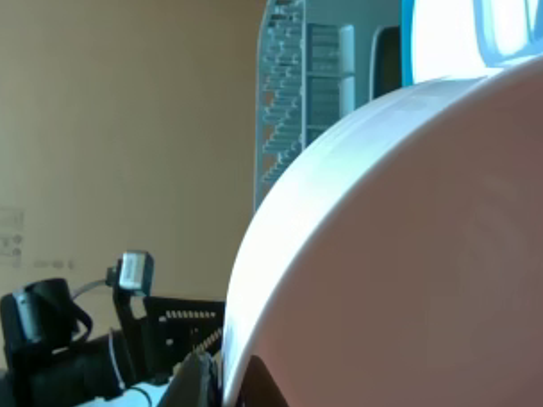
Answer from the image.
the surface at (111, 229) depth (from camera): 103.4 cm.
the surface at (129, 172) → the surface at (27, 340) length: 53.4 cm.
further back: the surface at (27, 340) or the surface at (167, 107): The surface at (167, 107).
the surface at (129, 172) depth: 104.0 cm.
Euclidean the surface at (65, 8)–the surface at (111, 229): 41.3 cm.
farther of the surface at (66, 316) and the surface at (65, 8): The surface at (65, 8).
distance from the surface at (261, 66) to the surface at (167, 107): 20.9 cm.
